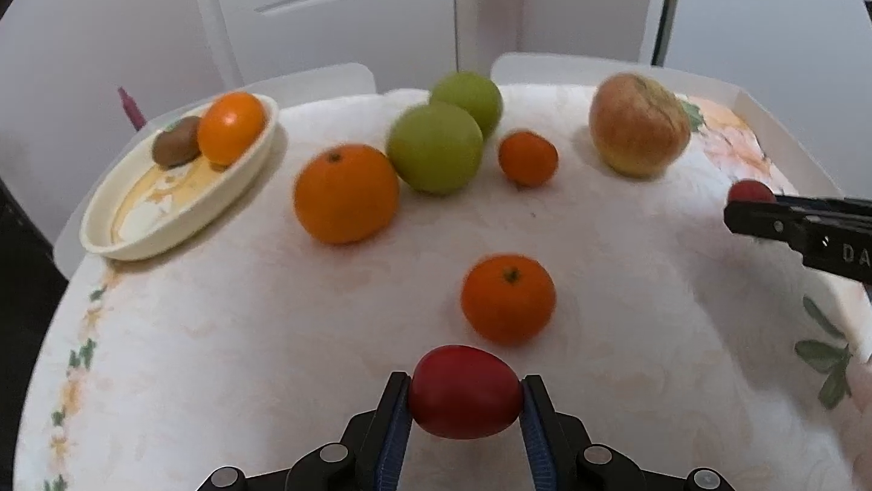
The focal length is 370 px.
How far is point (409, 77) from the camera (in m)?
1.05
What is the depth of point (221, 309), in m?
0.17
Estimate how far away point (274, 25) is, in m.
0.82
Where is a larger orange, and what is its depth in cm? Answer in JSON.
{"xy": [346, 193], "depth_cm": 16.5}
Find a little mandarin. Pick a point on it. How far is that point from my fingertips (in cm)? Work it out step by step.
Where the fingertips would meet: pixel (466, 386), depth ≈ 13.1 cm
Little mandarin: pixel (528, 158), depth ≈ 19.6 cm
Ahead = object depth - fingertip depth = 19.6 - 13.1 = 6.5 cm
Right of the fingertips ≈ 3.4 cm
Down from the fingertips ≈ -10.7 cm
Straight-line distance = √(ahead² + right² + down²) = √(6.5² + 3.4² + (-10.7)²) = 13.0 cm
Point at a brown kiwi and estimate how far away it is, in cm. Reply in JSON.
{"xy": [176, 141], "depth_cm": 22.7}
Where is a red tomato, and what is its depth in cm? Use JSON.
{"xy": [465, 393], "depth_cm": 10.0}
